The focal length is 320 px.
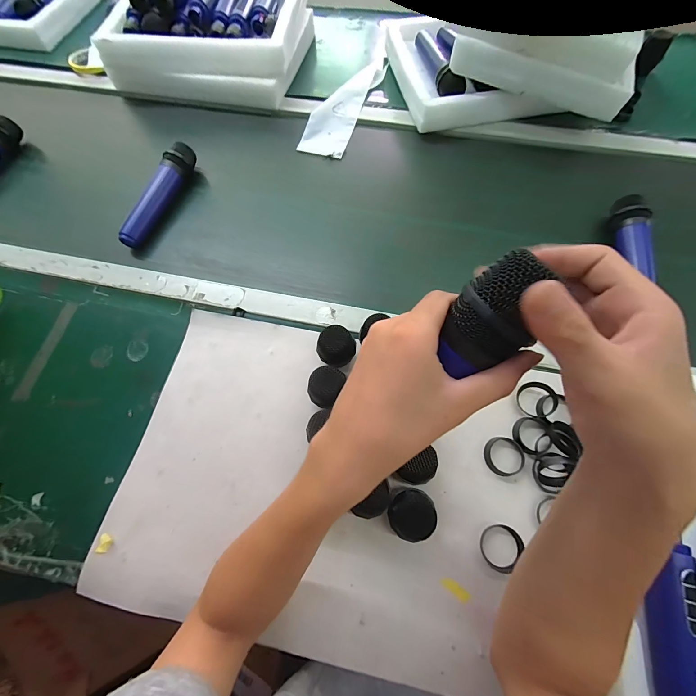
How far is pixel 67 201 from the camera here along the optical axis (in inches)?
25.79

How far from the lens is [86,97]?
25.50 inches

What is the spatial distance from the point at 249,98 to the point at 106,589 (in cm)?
78.3

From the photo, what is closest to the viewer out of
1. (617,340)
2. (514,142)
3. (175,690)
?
(617,340)

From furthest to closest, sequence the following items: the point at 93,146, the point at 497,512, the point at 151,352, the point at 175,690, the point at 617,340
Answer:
the point at 93,146 > the point at 151,352 > the point at 497,512 > the point at 175,690 > the point at 617,340

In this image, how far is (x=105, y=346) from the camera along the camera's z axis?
17.48 inches

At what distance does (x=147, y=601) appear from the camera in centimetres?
34.0

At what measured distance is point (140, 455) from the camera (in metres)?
0.389

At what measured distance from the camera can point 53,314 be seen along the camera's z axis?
46.4 centimetres

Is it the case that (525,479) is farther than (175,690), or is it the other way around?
(525,479)

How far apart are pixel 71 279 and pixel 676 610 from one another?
80.7cm

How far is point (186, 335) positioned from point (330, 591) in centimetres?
35.8

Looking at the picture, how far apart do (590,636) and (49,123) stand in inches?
41.93

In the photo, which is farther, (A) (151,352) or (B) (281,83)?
(B) (281,83)

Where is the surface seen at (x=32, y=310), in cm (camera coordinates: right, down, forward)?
(-46.6, -5.5, 47.0)

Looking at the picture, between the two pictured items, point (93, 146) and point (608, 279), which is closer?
point (608, 279)

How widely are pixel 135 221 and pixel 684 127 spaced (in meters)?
0.989

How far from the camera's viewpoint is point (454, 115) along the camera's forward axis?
1.873 ft

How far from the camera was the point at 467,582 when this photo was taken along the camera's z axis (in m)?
0.333

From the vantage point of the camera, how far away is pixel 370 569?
341 mm

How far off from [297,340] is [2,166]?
0.662m

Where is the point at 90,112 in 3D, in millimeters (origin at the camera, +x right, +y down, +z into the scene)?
(-530, -485, 656)

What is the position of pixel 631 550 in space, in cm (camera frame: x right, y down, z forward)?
(16.2, 11.6, 18.3)
